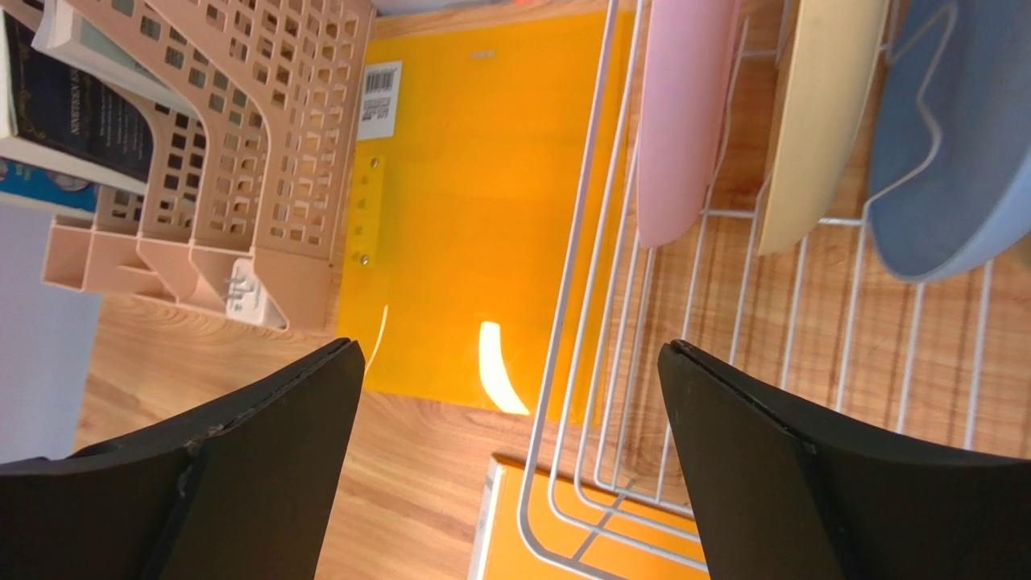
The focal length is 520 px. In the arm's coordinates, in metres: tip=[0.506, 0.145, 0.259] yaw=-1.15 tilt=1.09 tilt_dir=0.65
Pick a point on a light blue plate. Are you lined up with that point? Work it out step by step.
Light blue plate: at (950, 216)
Spot straight below the gripper: (648, 361)
Gap right in the picture ≈ 0.145 m
Gap up in the picture ≈ 0.055 m
Picture right, in the arm's axes = (cos(yaw), sin(yaw)) = (cos(-1.15), sin(-1.15)) = (0.408, -0.913)
Picture up, in the arm's axes = (-sin(yaw), cos(yaw)) = (0.913, 0.408)
Move = gap right * picture right + gap up * picture up = 0.145 * (0.408, -0.913) + 0.055 * (0.913, 0.408) = (0.109, -0.110) m
Goal = tip + move = (0.506, 0.145) + (0.109, -0.110) = (0.615, 0.035) m
Length of the move = sqrt(0.109^2 + (-0.110)^2) = 0.155 m
Lined up (within 0.02 m)? 0.155 >= 0.02, so no
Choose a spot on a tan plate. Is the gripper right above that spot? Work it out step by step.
Tan plate: at (828, 65)
Spot straight below the gripper: (648, 361)
Gap right in the picture ≈ 0.096 m
Gap up in the picture ≈ 0.093 m
Picture right, in the arm's axes = (cos(yaw), sin(yaw)) = (cos(-1.15), sin(-1.15)) = (0.408, -0.913)
Picture up, in the arm's axes = (-sin(yaw), cos(yaw)) = (0.913, 0.408)
Move = gap right * picture right + gap up * picture up = 0.096 * (0.408, -0.913) + 0.093 * (0.913, 0.408) = (0.124, -0.050) m
Goal = tip + move = (0.506, 0.145) + (0.124, -0.050) = (0.630, 0.095) m
Length of the move = sqrt(0.124^2 + (-0.050)^2) = 0.134 m
Lined up (within 0.02 m)? 0.134 >= 0.02, so no
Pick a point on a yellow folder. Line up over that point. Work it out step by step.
Yellow folder: at (463, 182)
Spot straight below the gripper: (648, 361)
Gap right in the picture ≈ -0.139 m
Gap up in the picture ≈ 0.149 m
Picture right, in the arm's axes = (cos(yaw), sin(yaw)) = (cos(-1.15), sin(-1.15)) = (0.408, -0.913)
Picture up, in the arm's axes = (-sin(yaw), cos(yaw)) = (0.913, 0.408)
Move = gap right * picture right + gap up * picture up = -0.139 * (0.408, -0.913) + 0.149 * (0.913, 0.408) = (0.079, 0.188) m
Goal = tip + move = (0.506, 0.145) + (0.079, 0.188) = (0.585, 0.333) m
Length of the move = sqrt(0.079^2 + 0.188^2) = 0.204 m
Already lined up (within 0.02 m)? 0.204 >= 0.02, so no
